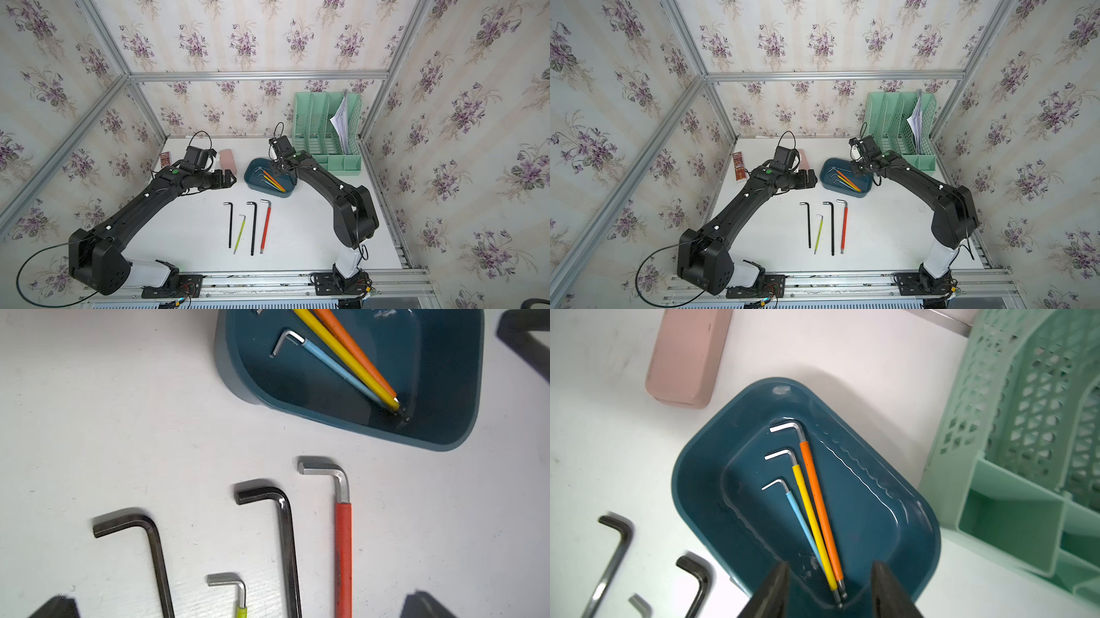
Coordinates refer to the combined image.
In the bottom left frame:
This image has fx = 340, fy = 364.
the storage box near (446, 337) forward separation from the jaw tips along the gripper's axis (cm): 27.4
the storage box near (446, 337) in-plane fingertip correction (cm; positive means right and down): (20.3, -0.1)
